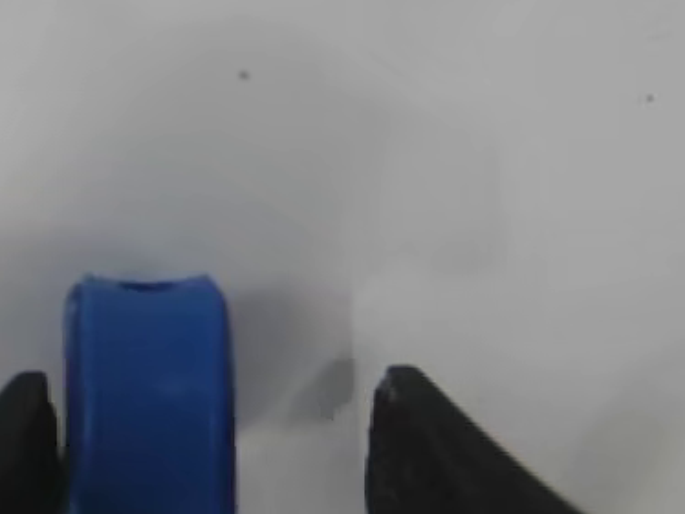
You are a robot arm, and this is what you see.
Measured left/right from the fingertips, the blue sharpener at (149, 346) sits 0.3 inches left.
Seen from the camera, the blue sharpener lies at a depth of 4.2 inches.
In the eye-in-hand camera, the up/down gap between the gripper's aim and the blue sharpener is 0.6 inches up.
